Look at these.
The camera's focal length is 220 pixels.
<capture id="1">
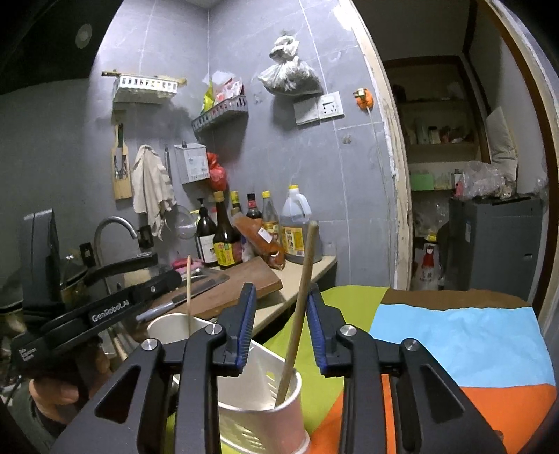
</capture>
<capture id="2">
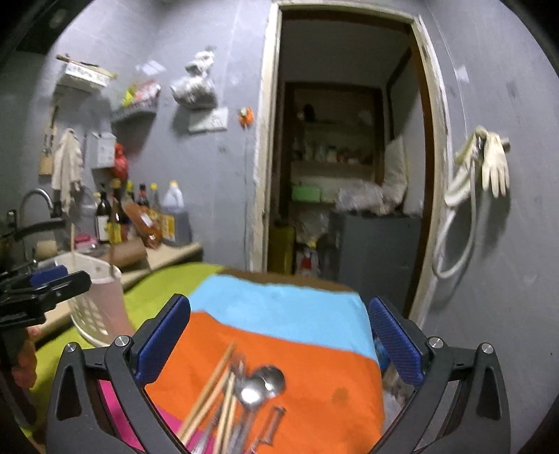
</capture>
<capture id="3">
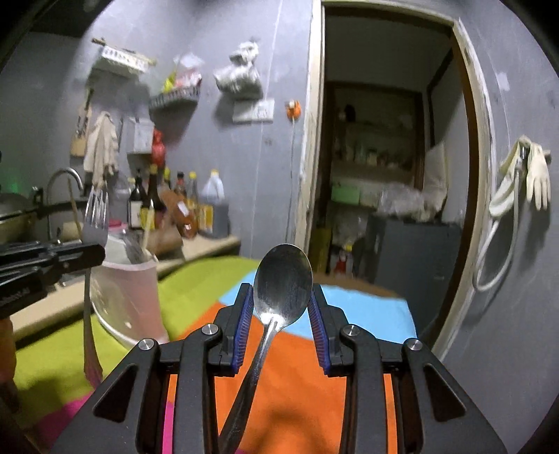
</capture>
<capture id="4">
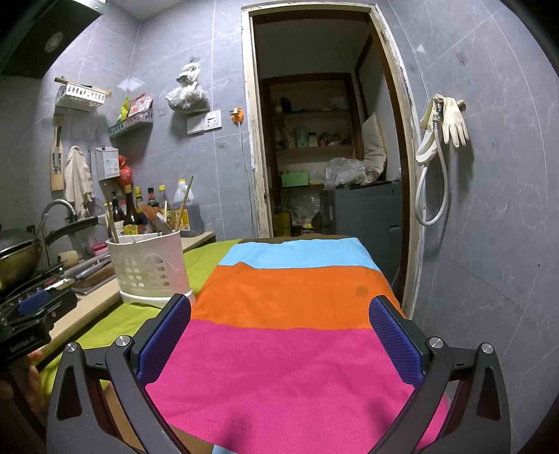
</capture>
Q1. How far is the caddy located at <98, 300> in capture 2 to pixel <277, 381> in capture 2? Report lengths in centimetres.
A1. 24.6

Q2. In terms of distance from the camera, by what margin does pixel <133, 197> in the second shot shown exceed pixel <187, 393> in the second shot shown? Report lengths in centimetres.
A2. 63.8

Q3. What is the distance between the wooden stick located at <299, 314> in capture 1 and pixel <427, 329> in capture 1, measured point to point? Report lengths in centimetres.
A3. 27.6

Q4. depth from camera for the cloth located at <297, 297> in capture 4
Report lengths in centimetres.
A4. 33.5

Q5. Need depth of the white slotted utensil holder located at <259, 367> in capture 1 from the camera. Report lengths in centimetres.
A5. 16.9

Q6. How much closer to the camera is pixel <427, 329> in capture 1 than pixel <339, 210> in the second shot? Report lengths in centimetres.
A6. 99.1

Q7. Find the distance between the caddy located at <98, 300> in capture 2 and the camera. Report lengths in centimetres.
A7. 19.2

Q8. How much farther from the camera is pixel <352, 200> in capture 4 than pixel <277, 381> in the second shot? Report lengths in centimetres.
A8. 97.6

